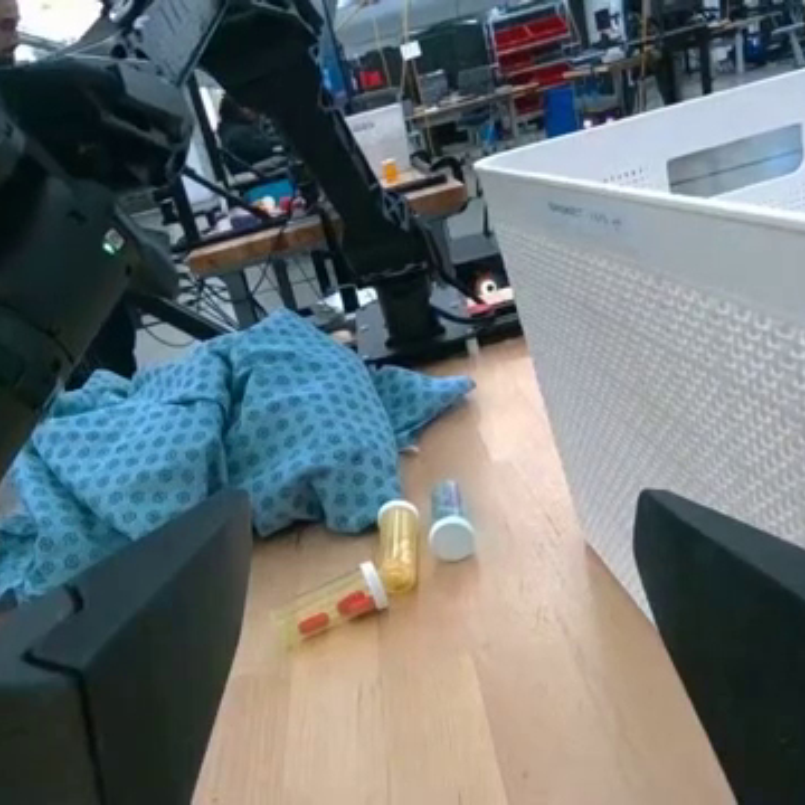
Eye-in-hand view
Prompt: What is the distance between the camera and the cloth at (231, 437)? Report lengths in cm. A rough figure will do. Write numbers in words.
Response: Fifty-one centimetres.

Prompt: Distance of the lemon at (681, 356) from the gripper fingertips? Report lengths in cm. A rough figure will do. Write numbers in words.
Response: Not in frame.

